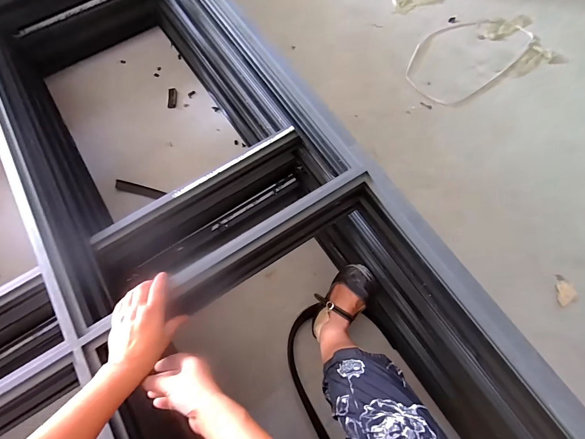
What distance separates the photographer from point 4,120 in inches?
25.64

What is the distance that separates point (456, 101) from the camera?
1.07 m

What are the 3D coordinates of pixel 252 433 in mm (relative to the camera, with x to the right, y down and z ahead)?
(-45, 241, 333)

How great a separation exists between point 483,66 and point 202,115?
110.5 cm

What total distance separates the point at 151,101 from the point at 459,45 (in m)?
1.23

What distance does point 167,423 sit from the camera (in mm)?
511

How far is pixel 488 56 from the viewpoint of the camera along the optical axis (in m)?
1.18

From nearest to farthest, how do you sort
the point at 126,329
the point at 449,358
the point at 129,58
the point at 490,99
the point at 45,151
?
the point at 126,329
the point at 449,358
the point at 45,151
the point at 490,99
the point at 129,58

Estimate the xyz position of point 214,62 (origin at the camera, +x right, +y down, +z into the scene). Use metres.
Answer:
(-0.254, -0.511, 0.987)

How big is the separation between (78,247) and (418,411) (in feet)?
2.14

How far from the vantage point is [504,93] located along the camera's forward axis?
1013 millimetres

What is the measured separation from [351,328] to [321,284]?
15.4 cm

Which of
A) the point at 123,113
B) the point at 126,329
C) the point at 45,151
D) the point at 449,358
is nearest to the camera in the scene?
the point at 126,329

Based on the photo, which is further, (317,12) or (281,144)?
(317,12)

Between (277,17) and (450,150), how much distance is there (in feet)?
2.94

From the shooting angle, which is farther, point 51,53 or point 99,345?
point 51,53

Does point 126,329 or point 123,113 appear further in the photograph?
point 123,113

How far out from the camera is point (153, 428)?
0.49 metres

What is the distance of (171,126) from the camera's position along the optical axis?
3.599 ft

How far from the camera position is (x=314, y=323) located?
78.5 cm

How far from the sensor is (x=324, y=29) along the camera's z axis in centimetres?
123.7

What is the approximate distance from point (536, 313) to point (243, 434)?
3.146ft

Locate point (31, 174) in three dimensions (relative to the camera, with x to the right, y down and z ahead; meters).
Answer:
(-0.530, -0.091, 0.621)
